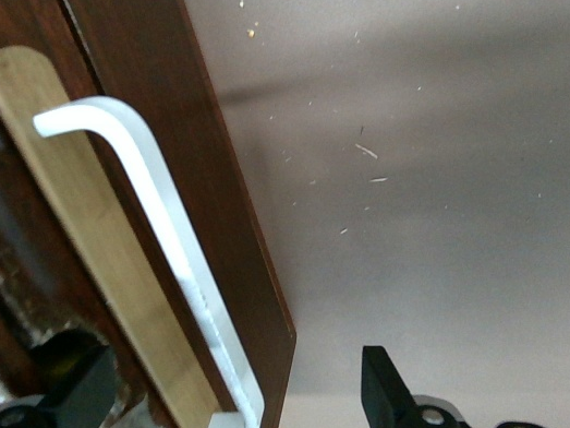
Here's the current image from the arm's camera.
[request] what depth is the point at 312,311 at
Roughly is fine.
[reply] 36 centimetres
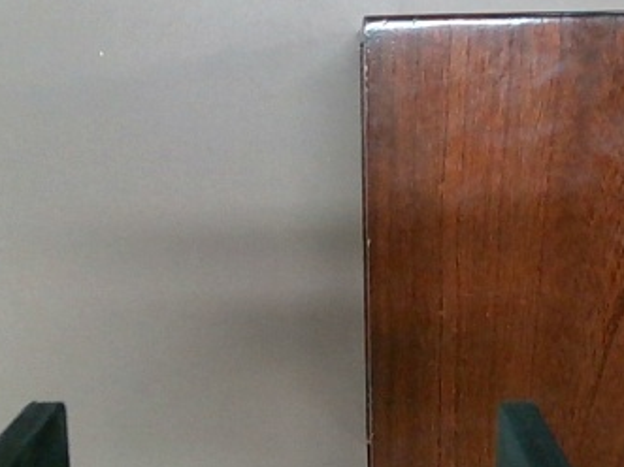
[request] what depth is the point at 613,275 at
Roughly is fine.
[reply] 37 centimetres
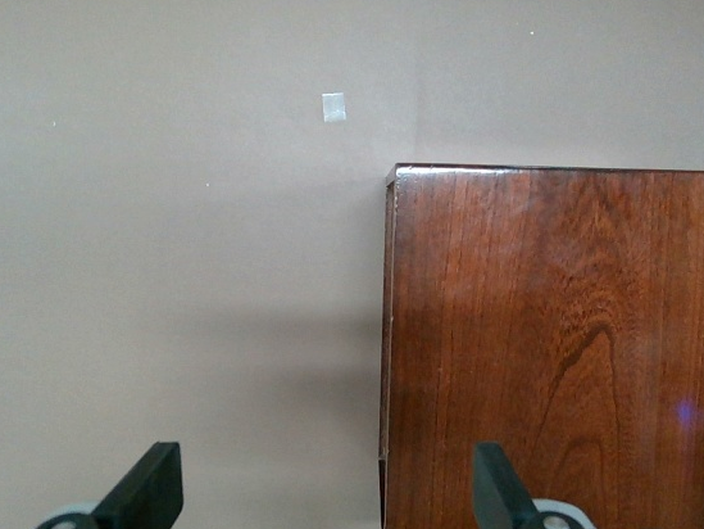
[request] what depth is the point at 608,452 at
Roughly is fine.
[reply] 38 centimetres
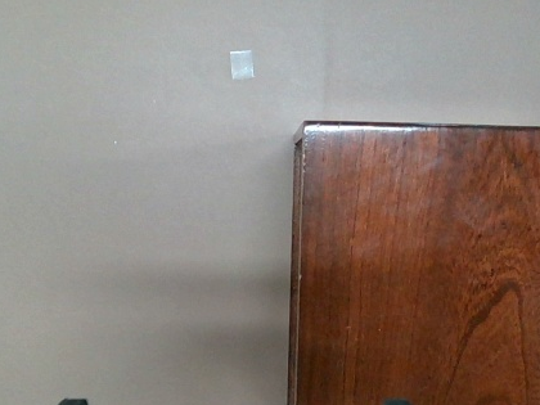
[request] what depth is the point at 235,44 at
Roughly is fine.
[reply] 56 centimetres
